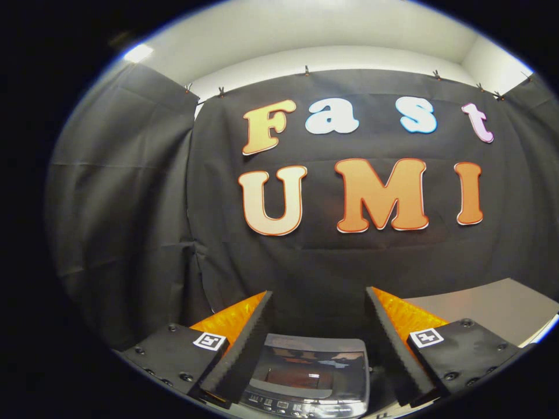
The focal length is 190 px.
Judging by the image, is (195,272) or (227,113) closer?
(195,272)

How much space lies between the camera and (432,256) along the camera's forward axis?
565 millimetres

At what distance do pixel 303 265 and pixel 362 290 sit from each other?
283mm

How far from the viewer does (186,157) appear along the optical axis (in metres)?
1.036

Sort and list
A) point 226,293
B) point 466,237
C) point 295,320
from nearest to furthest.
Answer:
1. point 466,237
2. point 295,320
3. point 226,293

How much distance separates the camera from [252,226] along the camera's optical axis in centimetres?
88.7

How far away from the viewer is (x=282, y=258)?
2.694 ft

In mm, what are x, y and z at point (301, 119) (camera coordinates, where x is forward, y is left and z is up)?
(882, -91, 537)

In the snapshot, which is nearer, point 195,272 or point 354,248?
point 354,248

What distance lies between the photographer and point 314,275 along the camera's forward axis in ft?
2.485

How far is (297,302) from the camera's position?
0.792 m

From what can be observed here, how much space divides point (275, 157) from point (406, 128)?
655 millimetres

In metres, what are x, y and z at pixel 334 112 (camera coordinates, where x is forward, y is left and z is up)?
(0.823, -0.249, 0.569)

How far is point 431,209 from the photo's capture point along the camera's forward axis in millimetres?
584

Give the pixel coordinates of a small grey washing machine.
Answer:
(308,372)

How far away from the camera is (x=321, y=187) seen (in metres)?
0.762

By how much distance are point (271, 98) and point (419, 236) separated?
1.180 m

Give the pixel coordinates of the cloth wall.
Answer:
(134, 233)

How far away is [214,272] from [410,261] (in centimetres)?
95.2
